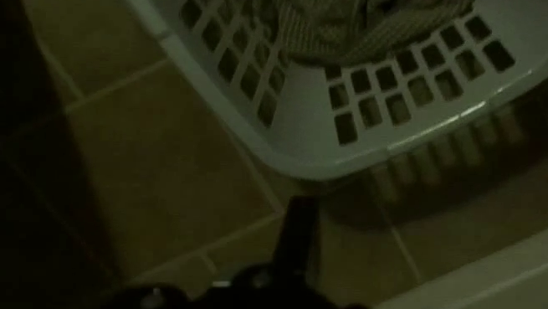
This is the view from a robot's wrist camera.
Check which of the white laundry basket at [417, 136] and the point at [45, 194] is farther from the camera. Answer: The point at [45, 194] is more distant.
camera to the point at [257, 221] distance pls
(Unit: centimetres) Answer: Maybe 102.2 centimetres.
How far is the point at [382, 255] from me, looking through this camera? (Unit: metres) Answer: Depth: 1.045 metres.
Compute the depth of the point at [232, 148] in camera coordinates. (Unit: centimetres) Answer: Around 95.3 centimetres.
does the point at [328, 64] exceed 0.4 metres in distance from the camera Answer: yes
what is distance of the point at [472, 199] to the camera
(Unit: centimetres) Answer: Close to 98.3 centimetres.
